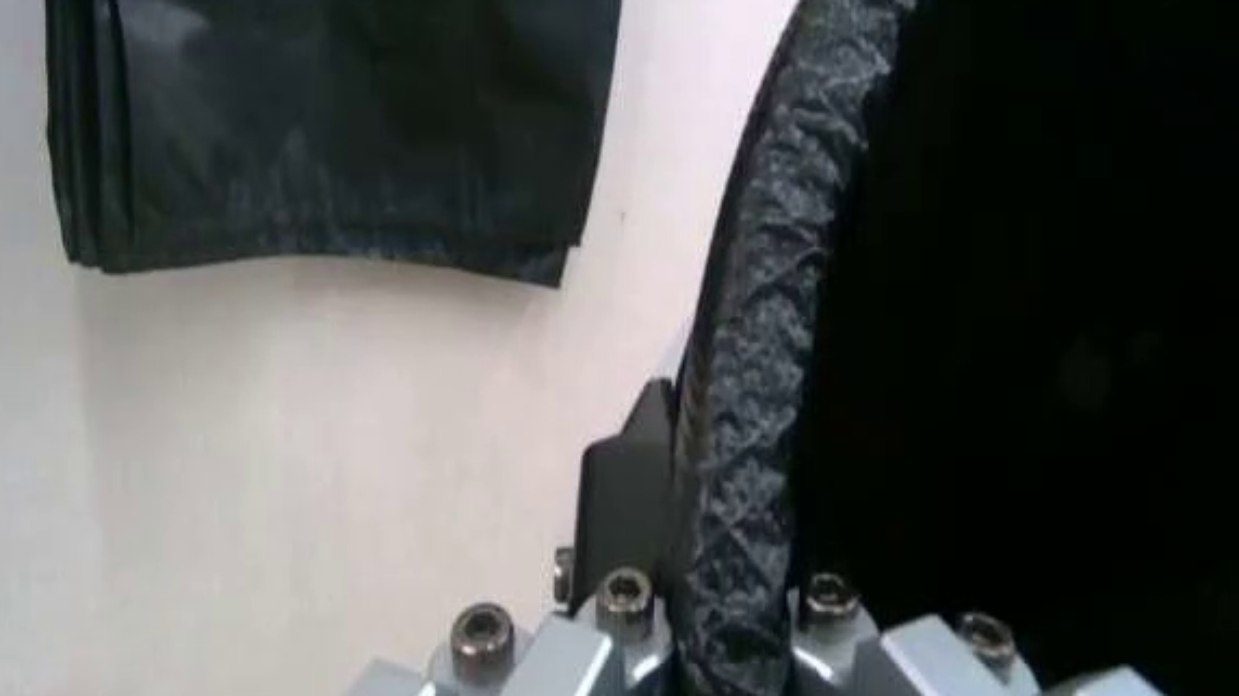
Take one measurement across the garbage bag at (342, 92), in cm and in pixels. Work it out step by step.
Actual size ≈ 30.3 cm
Edge pixels: (50, 92), (607, 92)
Apparent size = 607 − 50 = 557 px
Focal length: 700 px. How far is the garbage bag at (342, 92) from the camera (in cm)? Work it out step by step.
Distance from the camera = focal length × actual size ÷ apparent size = 700 × 30.3 ÷ 557 = 38.1 cm
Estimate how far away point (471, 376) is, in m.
0.513
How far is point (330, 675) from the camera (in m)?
0.512
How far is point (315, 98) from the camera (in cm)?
38.2
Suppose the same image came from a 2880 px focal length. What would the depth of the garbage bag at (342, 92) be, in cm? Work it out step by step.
Distance from the camera = focal length × actual size ÷ apparent size = 2880 × 30.3 ÷ 557 = 156.7 cm
